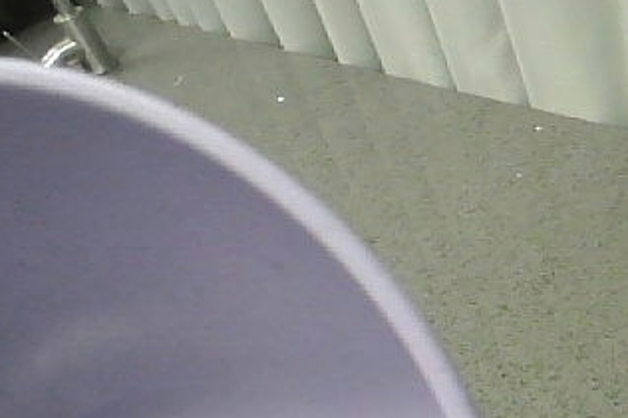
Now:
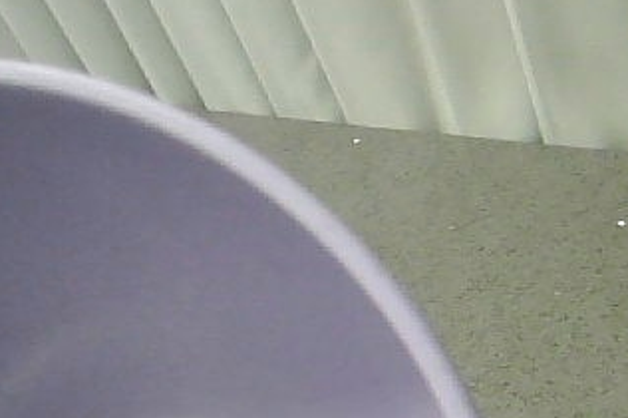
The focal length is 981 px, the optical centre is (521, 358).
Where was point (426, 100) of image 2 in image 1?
[621, 94]
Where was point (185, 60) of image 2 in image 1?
[369, 22]
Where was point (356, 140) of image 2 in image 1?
[539, 128]
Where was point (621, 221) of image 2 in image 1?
out of view
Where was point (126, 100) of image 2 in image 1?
moved
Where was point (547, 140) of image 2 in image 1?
out of view
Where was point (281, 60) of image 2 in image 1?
[468, 33]
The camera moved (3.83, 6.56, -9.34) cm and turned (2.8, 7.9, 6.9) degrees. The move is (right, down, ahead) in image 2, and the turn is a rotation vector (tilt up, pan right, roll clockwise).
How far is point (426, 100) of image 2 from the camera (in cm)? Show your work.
Same point in image 1: (621, 94)
Lens distortion: small
With the camera's turn undone = (621, 94) rotated by (-2.8, -7.9, -6.9) degrees = (456, 143)
Disparity in y = 143 - 100 = 43 px
Pixels from centre = 143 - 358 = -215 px
Depth = (focal length × move down - pixels from centre × move ahead) / disparity = (981 × 6.56 - (-215) × (-9.34)) / 43 = (6435.36 - 2008.1) / 43 = 4427.26 / 43 = 103.0 cm
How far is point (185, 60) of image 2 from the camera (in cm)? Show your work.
Same point in image 1: (369, 22)
Lens distortion: small
With the camera's turn undone = (369, 22) rotated by (-2.8, -7.9, -6.9) degrees = (193, 93)
Disparity in y = 93 - 60 = 33 px
Pixels from centre = 93 - 358 = -265 px
Depth = (focal length × move down - pixels from centre × move ahead) / disparity = (981 × 6.56 - (-265) × (-9.34)) / 33 = (6435.36 - 2475.1) / 33 = 3960.26 / 33 = 120.0 cm
